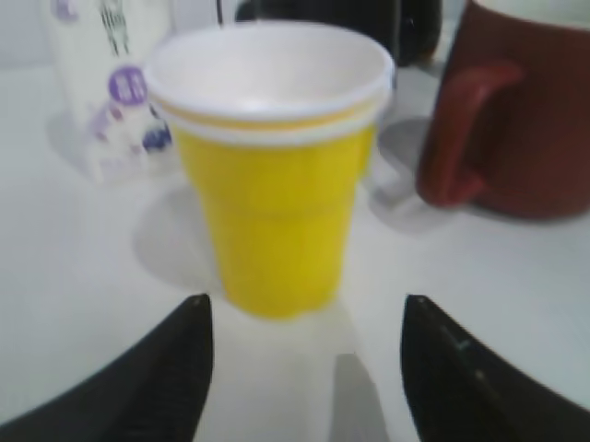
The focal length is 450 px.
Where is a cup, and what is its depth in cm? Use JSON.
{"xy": [254, 161], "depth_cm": 11.3}
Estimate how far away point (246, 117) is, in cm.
10.6
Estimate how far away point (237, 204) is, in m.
0.13
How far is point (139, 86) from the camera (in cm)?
20.9
